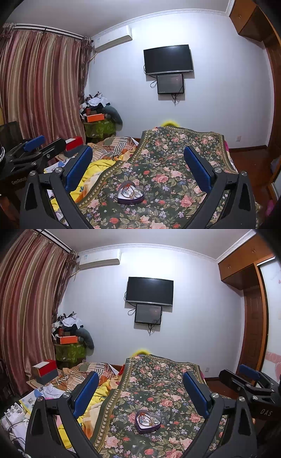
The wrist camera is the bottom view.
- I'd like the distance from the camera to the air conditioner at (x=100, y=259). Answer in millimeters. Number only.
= 1403
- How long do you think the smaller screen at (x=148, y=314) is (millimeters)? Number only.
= 394
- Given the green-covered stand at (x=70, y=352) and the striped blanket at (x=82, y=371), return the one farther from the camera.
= green-covered stand
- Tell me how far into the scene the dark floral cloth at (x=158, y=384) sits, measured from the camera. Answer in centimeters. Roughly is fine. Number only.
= 71
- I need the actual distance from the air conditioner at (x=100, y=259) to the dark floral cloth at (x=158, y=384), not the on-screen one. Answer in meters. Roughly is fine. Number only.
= 2.09
